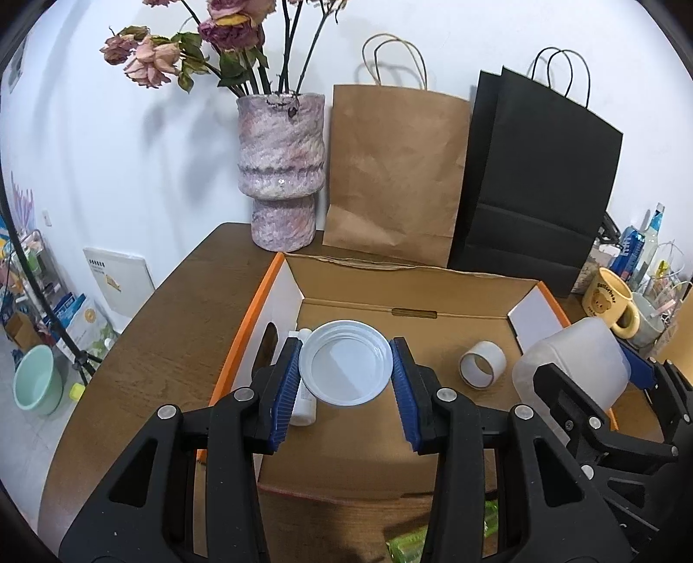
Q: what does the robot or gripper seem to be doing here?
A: moving a round white lid
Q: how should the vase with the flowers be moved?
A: slowly, keeping it upright
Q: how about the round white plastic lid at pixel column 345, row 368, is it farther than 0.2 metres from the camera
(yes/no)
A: No
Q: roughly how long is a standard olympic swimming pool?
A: about 50 metres
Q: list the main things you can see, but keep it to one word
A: bags
